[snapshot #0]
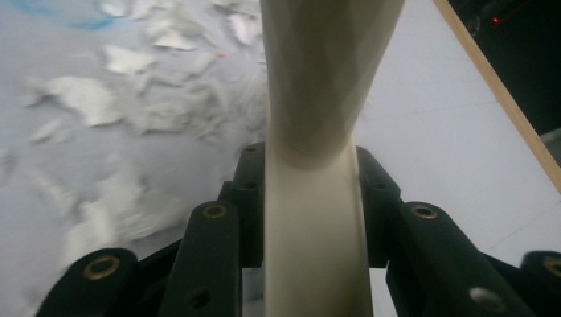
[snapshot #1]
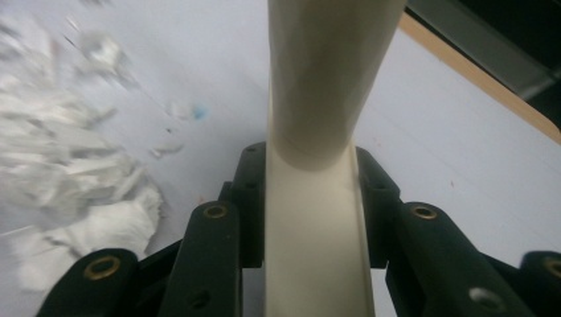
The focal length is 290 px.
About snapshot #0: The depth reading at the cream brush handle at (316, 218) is 8 cm.
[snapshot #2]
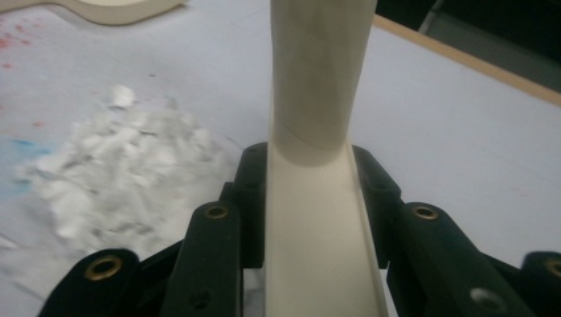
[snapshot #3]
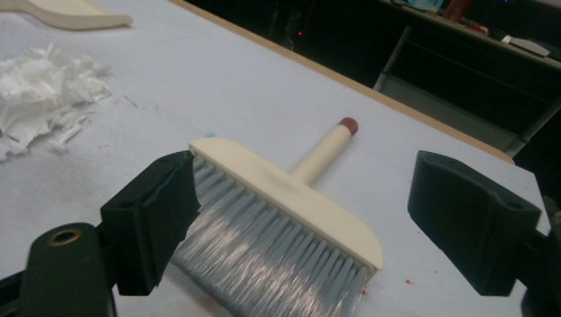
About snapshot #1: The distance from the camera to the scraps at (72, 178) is 14 cm.
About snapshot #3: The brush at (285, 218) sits 20 cm from the camera.
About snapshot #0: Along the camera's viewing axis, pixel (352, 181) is 9 cm out.
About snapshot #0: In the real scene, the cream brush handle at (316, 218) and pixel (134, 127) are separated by 11 cm, point to point.
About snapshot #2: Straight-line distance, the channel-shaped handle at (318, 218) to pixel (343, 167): 2 cm.
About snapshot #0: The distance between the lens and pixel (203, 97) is 16 cm.
